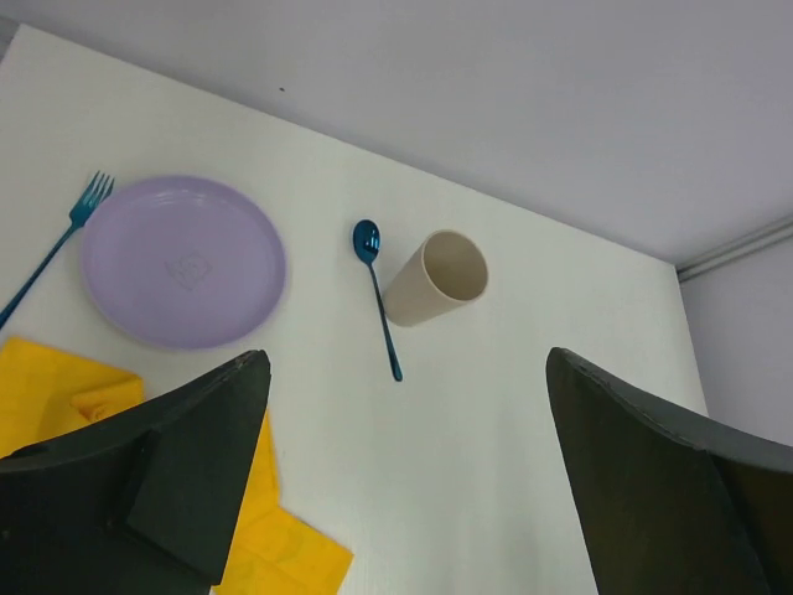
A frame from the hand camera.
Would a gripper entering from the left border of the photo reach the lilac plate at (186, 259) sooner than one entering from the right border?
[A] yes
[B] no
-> [A] yes
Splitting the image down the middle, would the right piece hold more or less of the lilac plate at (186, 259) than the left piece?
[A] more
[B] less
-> [B] less
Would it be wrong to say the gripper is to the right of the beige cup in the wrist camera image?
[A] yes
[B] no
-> [A] yes
